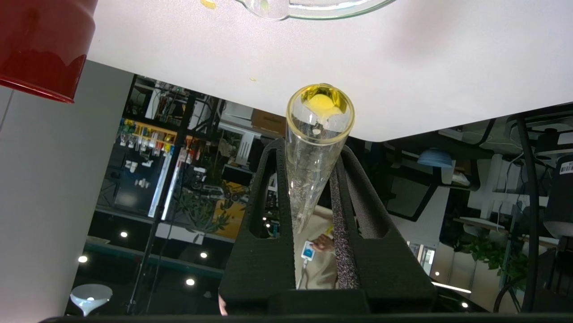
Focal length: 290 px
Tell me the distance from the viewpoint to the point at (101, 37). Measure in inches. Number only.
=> 13.5
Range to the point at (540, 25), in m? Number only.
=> 0.139
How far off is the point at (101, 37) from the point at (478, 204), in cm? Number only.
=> 327.4
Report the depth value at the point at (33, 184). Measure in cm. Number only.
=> 56.9
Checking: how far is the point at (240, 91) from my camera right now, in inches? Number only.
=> 16.2
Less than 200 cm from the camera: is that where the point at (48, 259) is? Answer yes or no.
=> Yes.
